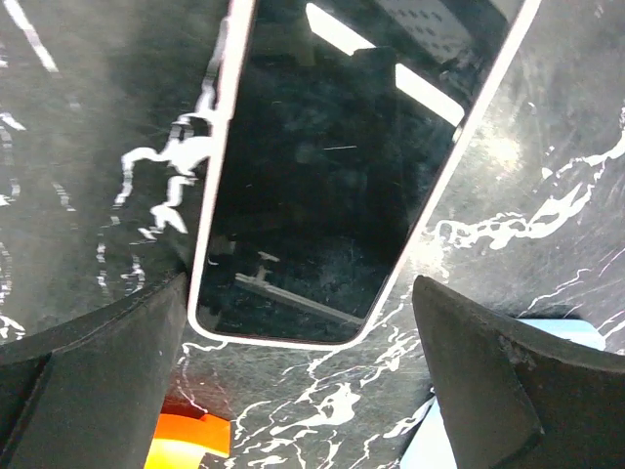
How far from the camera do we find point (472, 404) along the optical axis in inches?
3.91

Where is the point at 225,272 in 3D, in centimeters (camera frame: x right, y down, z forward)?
(-3.1, 1.3, 14.7)

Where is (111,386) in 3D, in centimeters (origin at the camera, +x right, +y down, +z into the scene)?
(-4.6, 3.5, 9.0)

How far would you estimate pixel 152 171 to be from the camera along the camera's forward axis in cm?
12.5

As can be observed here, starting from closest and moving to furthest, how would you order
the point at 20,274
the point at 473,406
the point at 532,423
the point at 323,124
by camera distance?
the point at 532,423
the point at 473,406
the point at 323,124
the point at 20,274

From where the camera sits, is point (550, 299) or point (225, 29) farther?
point (550, 299)

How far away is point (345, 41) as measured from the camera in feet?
0.349

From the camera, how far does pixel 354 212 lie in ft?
0.456

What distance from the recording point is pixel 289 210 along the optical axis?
0.135 meters

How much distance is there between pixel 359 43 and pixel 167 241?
0.093 m

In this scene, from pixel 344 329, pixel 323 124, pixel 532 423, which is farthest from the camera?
pixel 344 329

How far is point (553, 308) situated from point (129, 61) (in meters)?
0.211

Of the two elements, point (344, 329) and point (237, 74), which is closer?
point (237, 74)

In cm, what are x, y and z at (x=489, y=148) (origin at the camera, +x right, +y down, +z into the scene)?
(6.6, -3.2, 13.5)

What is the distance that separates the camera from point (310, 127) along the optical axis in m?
0.120

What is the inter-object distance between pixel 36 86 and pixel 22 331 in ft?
0.340

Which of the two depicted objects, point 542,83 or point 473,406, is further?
point 542,83

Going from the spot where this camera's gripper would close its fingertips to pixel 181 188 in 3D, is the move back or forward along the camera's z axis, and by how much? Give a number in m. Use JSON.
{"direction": "back", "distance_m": 0.020}

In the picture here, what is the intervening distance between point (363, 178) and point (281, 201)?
29mm

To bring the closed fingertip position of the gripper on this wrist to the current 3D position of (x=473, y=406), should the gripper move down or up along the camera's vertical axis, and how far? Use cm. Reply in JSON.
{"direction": "down", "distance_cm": 2.6}

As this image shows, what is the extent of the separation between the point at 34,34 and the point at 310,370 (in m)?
0.170

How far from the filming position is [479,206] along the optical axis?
0.149m

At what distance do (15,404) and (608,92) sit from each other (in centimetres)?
18.2

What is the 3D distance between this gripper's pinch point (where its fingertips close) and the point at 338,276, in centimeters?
1.7

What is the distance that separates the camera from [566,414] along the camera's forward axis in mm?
64

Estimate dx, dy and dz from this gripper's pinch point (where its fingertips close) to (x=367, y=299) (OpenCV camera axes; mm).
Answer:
(29, 9, 16)

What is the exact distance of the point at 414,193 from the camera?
13.9 centimetres
